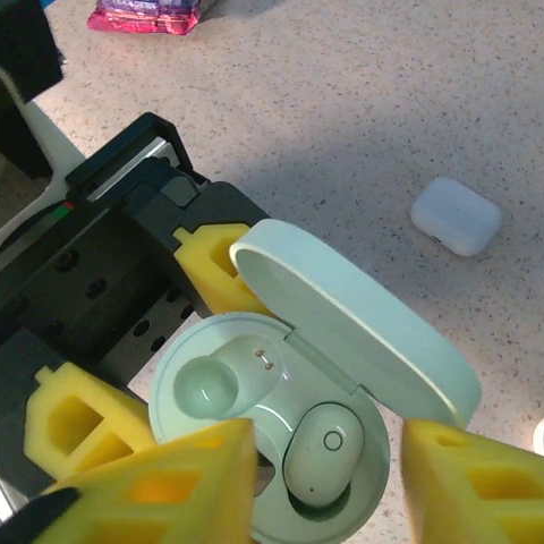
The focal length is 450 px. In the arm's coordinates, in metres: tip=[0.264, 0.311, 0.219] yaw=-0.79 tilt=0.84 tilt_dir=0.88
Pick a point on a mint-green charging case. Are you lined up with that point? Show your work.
Mint-green charging case: at (270, 419)
Where the gripper would land if lowered vertically: (330, 441)
Error right in the picture ≈ -0.014 m
Error up in the picture ≈ 0.004 m
Picture right, in the arm's axes = (cos(yaw), sin(yaw)) = (cos(-0.79), sin(-0.79)) = (0.704, -0.710)
Picture up, in the arm's axes = (-sin(yaw), cos(yaw)) = (0.710, 0.704)
Move = error right × picture right + error up × picture up = -0.014 × (0.704, -0.710) + 0.004 × (0.710, 0.704) = (-0.007, 0.013) m
Target = tip + move = (0.264, 0.311) + (-0.007, 0.013) = (0.257, 0.324) m
Length of the move = √((-0.007)² + 0.013²) = 0.015 m
Lined up (within 0.02 m)? 0.015 < 0.02, so yes
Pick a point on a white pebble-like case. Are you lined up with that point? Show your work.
White pebble-like case: at (456, 217)
Where the gripper would land if lowered vertically: (330, 441)
Error right in the picture ≈ 0.071 m
Error up in the picture ≈ 0.150 m
Picture right, in the arm's axes = (cos(yaw), sin(yaw)) = (cos(-0.79), sin(-0.79)) = (0.704, -0.710)
Picture up, in the arm's axes = (-sin(yaw), cos(yaw)) = (0.710, 0.704)
Move = error right × picture right + error up × picture up = 0.071 × (0.704, -0.710) + 0.150 × (0.710, 0.704) = (0.156, 0.055) m
Target = tip + move = (0.264, 0.311) + (0.156, 0.055) = (0.420, 0.366) m
Length of the move = √(0.156² + 0.055²) = 0.165 m
Lined up (within 0.02 m)? 0.165 ≥ 0.02, so no
